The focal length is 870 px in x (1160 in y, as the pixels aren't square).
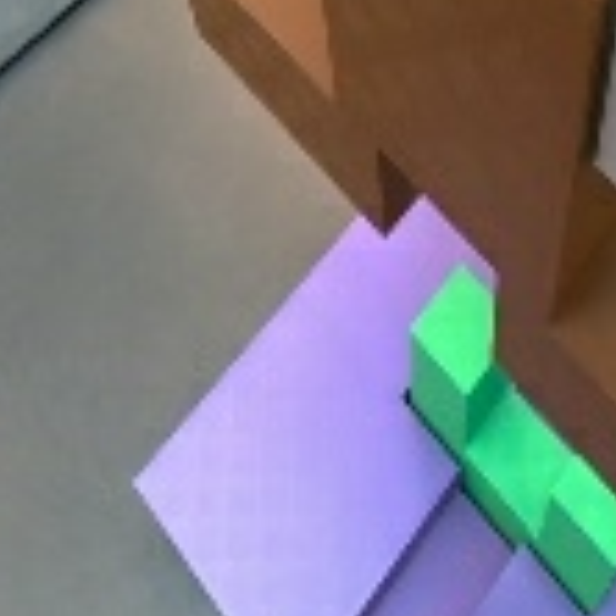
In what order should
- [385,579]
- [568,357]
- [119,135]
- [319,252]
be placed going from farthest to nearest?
[119,135], [319,252], [385,579], [568,357]

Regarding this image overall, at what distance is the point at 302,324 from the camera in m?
0.401

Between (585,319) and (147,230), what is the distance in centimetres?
35.2

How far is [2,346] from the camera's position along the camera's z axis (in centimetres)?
47.5

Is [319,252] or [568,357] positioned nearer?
[568,357]

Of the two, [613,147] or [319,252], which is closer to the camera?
[613,147]

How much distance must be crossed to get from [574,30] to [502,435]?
0.870 feet

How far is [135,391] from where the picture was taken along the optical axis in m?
0.459

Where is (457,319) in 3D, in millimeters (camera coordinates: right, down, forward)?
(58, 3, 334)

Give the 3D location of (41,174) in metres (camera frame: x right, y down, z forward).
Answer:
(-0.147, -0.057, 0.508)

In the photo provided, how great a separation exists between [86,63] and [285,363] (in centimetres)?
22.2

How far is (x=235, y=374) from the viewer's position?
0.397 metres

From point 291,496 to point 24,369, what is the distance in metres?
0.169

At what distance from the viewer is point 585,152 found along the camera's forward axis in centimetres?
12.7

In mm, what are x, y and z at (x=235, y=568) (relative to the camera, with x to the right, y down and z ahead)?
(-27, 78, 369)

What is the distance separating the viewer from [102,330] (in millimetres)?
472

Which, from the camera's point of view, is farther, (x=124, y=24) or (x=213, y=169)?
(x=124, y=24)

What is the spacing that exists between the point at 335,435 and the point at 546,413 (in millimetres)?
198

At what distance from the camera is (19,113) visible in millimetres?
524

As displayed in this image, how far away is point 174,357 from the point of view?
0.461 m

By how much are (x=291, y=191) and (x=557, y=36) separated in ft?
1.231

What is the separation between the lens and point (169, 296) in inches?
18.64

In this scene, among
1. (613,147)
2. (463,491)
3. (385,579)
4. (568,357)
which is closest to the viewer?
(613,147)
